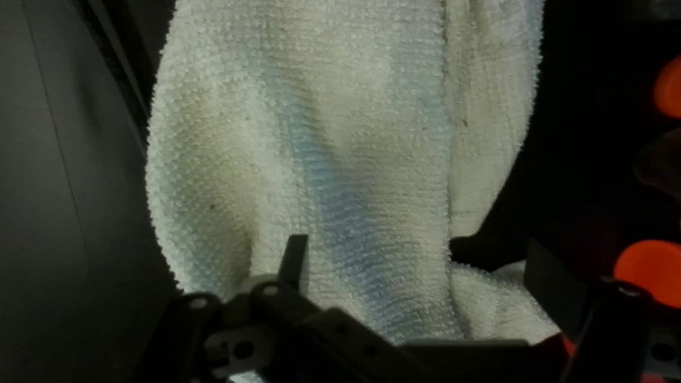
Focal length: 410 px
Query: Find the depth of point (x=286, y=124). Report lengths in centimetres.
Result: 16.9
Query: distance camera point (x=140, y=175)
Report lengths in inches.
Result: 8.3
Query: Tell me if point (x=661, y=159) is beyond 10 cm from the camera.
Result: Yes.
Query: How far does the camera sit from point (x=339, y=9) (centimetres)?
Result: 16.6
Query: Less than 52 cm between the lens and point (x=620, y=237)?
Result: Yes.
